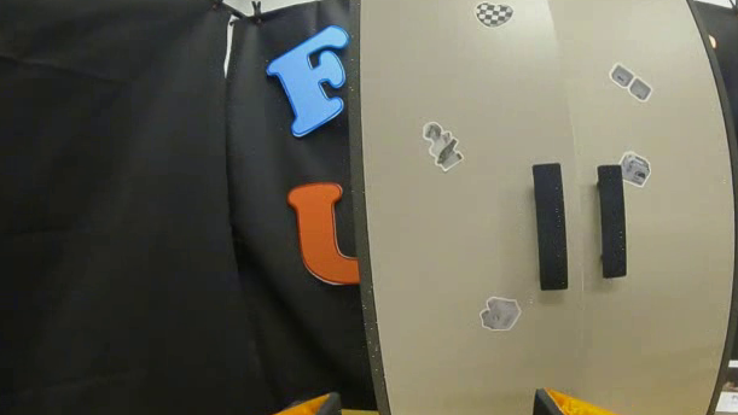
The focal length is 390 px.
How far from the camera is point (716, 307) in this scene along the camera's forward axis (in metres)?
0.323

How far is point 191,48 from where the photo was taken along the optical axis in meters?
0.890

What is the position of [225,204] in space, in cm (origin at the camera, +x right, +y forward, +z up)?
(-40.3, 102.6, 1.3)

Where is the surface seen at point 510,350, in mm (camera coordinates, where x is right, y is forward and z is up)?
(149, 372, -177)

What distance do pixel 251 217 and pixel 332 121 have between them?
386 mm

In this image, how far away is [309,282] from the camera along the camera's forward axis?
3.568 ft

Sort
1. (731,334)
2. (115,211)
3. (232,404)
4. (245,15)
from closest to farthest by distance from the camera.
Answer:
(731,334), (115,211), (232,404), (245,15)

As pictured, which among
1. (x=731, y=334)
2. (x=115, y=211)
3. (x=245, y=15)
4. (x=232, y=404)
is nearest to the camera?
(x=731, y=334)

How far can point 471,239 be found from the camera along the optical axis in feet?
1.272

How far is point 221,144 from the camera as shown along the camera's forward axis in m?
1.024

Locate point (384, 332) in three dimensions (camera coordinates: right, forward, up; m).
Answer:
(0.015, 0.424, -0.163)

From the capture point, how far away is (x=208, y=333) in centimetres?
90.2

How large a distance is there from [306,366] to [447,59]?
1065mm

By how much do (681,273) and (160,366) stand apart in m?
1.013

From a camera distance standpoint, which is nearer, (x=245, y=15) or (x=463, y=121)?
(x=463, y=121)

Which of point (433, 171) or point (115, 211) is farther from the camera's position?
point (115, 211)

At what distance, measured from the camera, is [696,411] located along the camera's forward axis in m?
0.322

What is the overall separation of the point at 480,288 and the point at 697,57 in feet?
1.459

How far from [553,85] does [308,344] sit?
1039mm

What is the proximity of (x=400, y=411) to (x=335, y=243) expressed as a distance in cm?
68.8

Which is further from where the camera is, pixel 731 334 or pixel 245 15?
pixel 245 15

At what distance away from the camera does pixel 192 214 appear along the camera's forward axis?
35.97 inches

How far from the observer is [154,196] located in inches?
31.77
